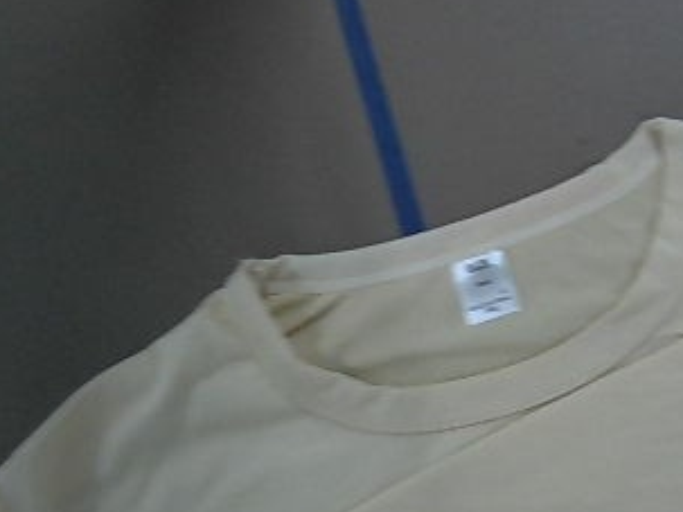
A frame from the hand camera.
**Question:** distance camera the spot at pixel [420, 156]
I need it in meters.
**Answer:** around 0.422 m

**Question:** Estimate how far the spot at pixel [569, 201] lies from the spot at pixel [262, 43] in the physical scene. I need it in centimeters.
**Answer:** around 14.7 cm

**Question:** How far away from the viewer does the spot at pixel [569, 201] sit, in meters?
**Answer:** around 0.404 m

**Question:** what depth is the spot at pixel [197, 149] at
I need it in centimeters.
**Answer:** around 44.4 cm

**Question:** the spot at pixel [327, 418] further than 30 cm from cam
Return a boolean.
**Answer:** true

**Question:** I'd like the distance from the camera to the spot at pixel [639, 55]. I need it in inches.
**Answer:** around 16.1 in

